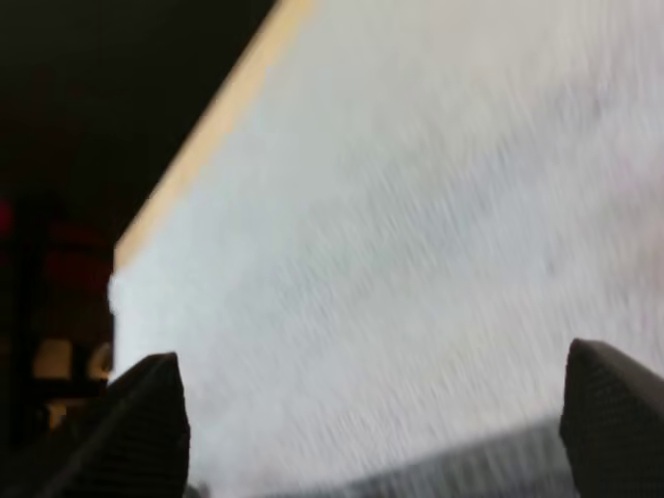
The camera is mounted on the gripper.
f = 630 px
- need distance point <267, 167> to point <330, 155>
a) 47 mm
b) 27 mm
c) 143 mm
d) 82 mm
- d
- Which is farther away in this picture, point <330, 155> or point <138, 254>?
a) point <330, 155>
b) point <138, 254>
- b
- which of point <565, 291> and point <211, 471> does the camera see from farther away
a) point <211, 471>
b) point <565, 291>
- a
